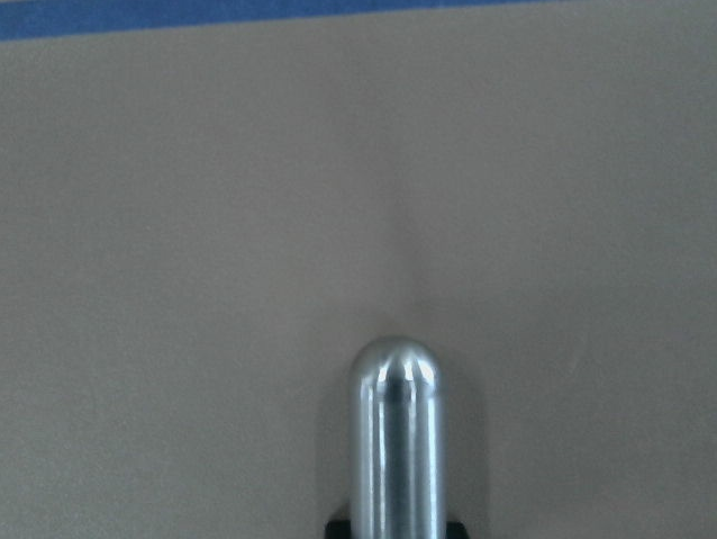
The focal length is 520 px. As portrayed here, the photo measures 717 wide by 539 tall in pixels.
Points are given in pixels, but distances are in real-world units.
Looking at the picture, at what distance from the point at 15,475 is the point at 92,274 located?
0.206 ft

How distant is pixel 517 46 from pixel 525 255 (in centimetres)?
5.4

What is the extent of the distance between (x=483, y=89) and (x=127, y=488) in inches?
5.78

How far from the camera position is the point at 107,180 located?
138 millimetres

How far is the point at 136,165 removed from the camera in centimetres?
13.8

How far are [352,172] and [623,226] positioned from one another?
74 millimetres

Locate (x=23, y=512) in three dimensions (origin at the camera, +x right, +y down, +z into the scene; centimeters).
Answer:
(-9.6, 6.9, 14.8)

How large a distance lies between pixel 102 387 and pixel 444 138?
4.52 inches

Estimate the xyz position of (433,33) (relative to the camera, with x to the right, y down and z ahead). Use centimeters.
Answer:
(1.9, -6.1, 13.5)

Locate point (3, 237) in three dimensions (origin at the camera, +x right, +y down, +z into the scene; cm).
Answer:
(-9.5, -0.8, 13.9)

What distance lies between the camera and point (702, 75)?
0.447 ft

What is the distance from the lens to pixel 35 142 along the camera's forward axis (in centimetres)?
13.7

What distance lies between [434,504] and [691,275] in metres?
0.093

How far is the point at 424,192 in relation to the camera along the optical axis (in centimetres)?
13.9

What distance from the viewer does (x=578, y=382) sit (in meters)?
0.144

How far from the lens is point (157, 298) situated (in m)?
0.141

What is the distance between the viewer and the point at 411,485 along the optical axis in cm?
13.0

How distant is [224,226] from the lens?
0.140m
